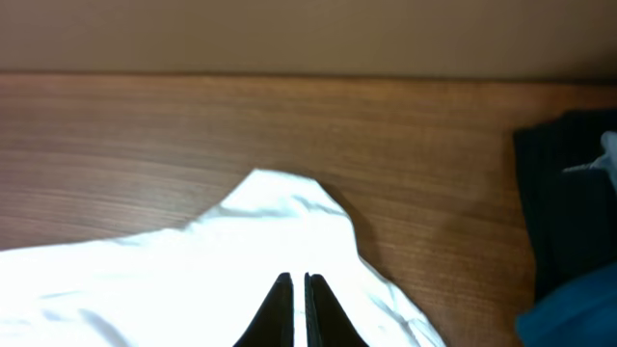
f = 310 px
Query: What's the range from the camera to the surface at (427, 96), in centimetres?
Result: about 26.3 cm
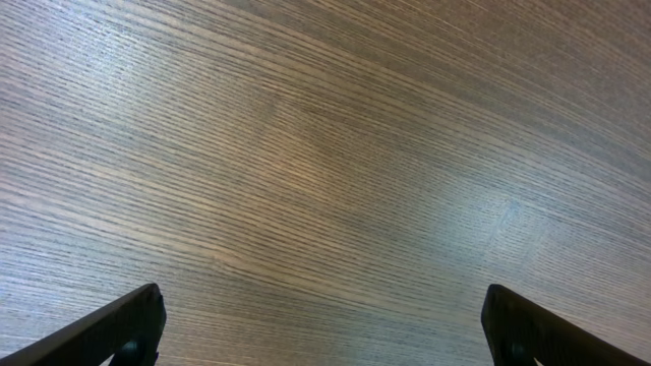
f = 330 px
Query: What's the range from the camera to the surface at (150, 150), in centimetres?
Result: about 16.1 cm
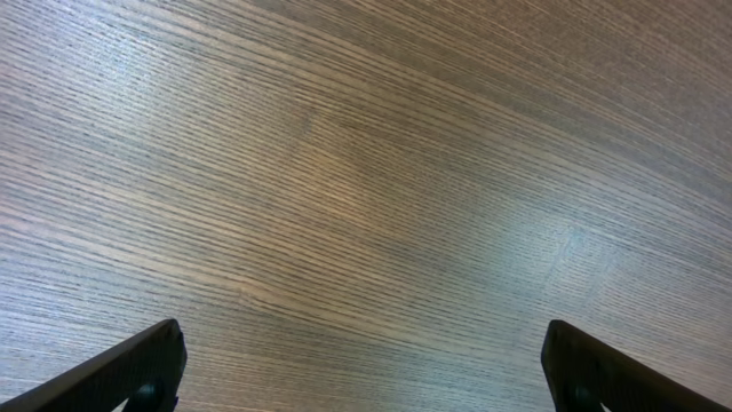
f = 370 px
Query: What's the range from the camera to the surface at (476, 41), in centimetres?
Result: about 17.9 cm
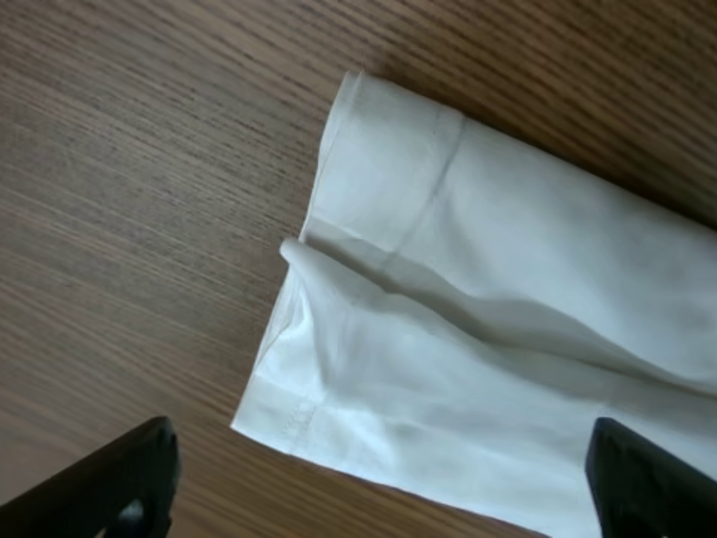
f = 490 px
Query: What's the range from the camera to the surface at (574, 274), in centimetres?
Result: about 13.2 cm
